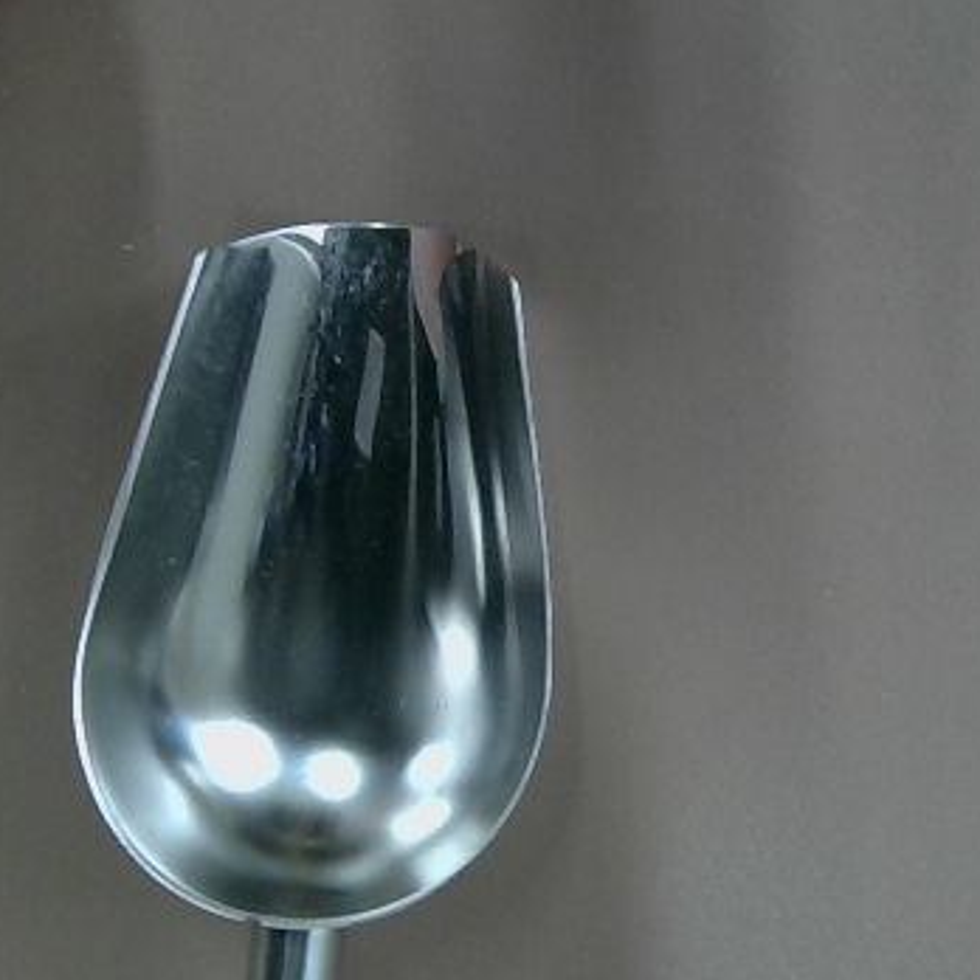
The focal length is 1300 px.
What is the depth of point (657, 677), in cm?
29.6
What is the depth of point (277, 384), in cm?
27.7
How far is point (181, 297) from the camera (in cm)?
29.7
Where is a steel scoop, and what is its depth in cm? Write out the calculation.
Pixel: (313, 668)
Edge pixels: (74, 718), (542, 718)
Apparent size = 542 − 74 = 468 px
Physical size ≈ 9.5 cm
Depth = focal length × physical size ÷ apparent size = 1300 × 9.5 ÷ 468 = 26.4 cm
